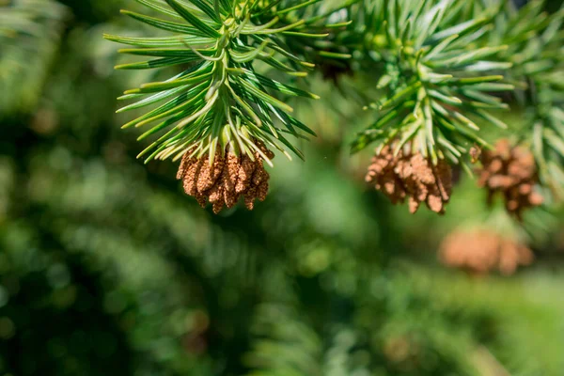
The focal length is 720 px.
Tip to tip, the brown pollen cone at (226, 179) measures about 2.6 centimeters.
